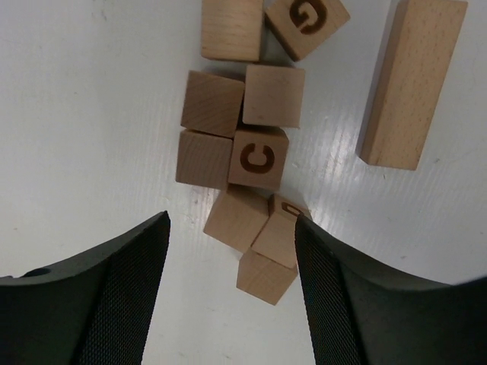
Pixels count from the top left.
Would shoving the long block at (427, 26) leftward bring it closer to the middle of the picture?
Yes.
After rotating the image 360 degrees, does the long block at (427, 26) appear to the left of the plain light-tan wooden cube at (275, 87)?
No.
